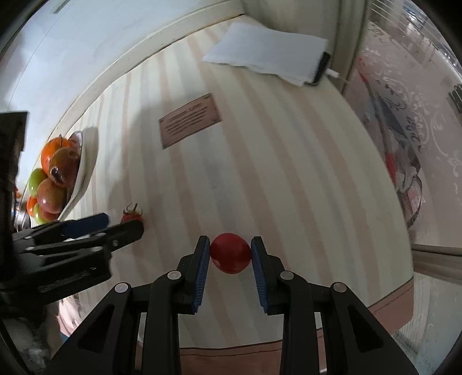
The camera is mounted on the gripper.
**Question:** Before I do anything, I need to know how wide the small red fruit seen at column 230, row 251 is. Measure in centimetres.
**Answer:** 2.6 centimetres

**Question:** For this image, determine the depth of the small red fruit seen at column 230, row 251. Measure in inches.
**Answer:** 4.4 inches

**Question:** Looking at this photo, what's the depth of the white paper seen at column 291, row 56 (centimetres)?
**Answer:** 15.8 centimetres

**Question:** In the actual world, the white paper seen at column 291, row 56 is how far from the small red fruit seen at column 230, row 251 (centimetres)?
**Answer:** 22.3 centimetres

